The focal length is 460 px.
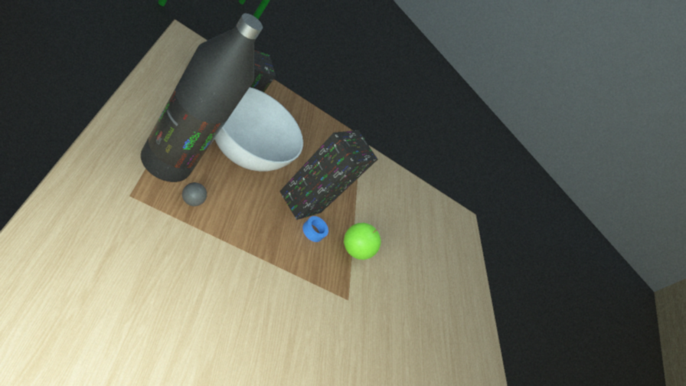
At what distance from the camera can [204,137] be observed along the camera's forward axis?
70.2 centimetres

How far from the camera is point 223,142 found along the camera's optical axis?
0.814m

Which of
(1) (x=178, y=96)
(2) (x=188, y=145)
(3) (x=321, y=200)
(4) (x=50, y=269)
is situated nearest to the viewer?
(4) (x=50, y=269)

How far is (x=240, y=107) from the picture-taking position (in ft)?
3.061

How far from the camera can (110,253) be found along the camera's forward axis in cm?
63.9

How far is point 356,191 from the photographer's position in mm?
1075

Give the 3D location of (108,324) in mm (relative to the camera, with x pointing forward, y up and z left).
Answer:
(586, -168, 300)

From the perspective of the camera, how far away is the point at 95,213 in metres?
0.659

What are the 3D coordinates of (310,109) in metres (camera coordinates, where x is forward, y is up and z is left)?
(1.157, 0.212, 0.082)

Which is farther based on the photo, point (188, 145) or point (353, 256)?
point (353, 256)

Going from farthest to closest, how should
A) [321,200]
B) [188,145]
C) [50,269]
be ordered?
[321,200] > [188,145] > [50,269]

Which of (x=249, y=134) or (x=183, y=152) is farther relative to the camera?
(x=249, y=134)

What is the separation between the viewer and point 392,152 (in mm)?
2543

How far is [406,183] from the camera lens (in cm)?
124.0

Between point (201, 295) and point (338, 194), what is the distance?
333 mm

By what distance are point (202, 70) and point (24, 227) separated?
30.6cm

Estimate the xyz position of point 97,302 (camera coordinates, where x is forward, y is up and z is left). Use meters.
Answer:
(0.593, -0.141, 0.318)

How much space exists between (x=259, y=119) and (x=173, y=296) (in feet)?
1.414

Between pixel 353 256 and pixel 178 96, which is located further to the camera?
pixel 353 256

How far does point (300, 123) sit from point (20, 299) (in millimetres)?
684

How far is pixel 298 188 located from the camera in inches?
34.73

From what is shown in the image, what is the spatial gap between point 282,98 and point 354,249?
433 mm

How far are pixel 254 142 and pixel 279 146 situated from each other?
5.3cm
